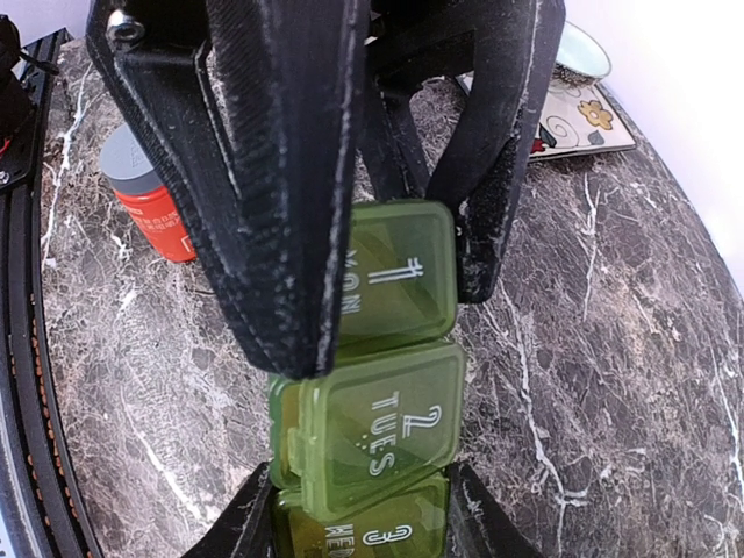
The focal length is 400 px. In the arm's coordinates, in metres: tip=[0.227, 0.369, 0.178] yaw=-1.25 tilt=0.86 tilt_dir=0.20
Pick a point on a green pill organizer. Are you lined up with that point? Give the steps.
Green pill organizer: at (360, 433)
Where the gripper would land if it went straight down: (362, 482)
Gap right in the picture ≈ -0.005 m
Gap up in the picture ≈ 0.012 m
Picture right, in the arm's axes = (cos(yaw), sin(yaw)) = (cos(-1.25), sin(-1.25)) = (0.315, -0.949)
Picture up, in the arm's axes = (-sin(yaw), cos(yaw)) = (0.949, 0.315)
Move = gap right × picture right + gap up × picture up = -0.005 × (0.315, -0.949) + 0.012 × (0.949, 0.315) = (0.010, 0.009) m
Target = tip + move = (0.227, 0.369) + (0.010, 0.009) = (0.237, 0.378) m
Length of the move = √(0.010² + 0.009²) = 0.013 m
Lined up (within 0.02 m)? 0.013 < 0.02, so yes
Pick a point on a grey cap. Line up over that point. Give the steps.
Grey cap: at (128, 169)
Where the gripper would land if it went straight down: (362, 482)
Gap right in the picture ≈ -0.124 m
Gap up in the picture ≈ 0.143 m
Picture right, in the arm's axes = (cos(yaw), sin(yaw)) = (cos(-1.25), sin(-1.25)) = (0.315, -0.949)
Picture up, in the arm's axes = (-sin(yaw), cos(yaw)) = (0.949, 0.315)
Move = gap right × picture right + gap up × picture up = -0.124 × (0.315, -0.949) + 0.143 × (0.949, 0.315) = (0.097, 0.163) m
Target = tip + move = (0.227, 0.369) + (0.097, 0.163) = (0.324, 0.532) m
Length of the move = √(0.097² + 0.163²) = 0.190 m
Lined up before the move (within 0.02 m)? 0.190 ≥ 0.02, so no
